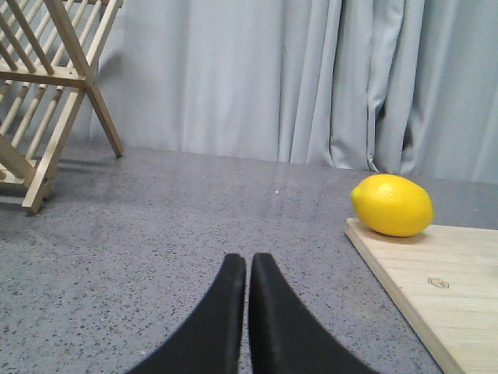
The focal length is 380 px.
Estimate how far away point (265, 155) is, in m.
0.779
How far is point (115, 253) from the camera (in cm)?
35.6
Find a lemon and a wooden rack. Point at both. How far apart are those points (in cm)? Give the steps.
Lemon: at (392, 206), depth ≈ 38.8 cm
Wooden rack: at (43, 94), depth ≈ 51.7 cm
Gap in the image plane ≈ 44.1 cm
Depth gap = 51.7 − 38.8 = 12.9 cm
Distance = √(gap in the image plane² + depth gap²) = √(44.1² + 12.9²) = 45.9 cm
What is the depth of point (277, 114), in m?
0.763
